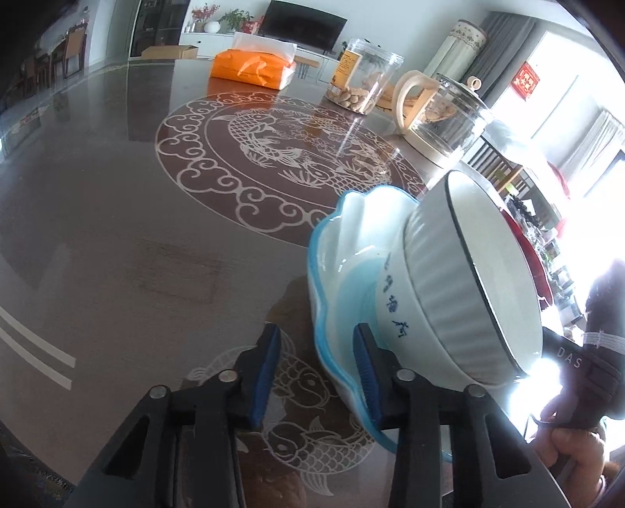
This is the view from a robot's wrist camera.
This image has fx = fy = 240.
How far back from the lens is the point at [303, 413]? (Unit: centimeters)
Somewhere near 10.9 cm.
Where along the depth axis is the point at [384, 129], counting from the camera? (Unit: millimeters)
406 mm from the camera.
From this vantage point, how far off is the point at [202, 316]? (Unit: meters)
Roughly 0.117 m from the viewpoint.
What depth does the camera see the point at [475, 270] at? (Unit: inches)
2.6 in or so.
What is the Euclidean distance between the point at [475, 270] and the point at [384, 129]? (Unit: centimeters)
Roughly 44.8 cm.
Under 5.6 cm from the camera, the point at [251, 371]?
No.
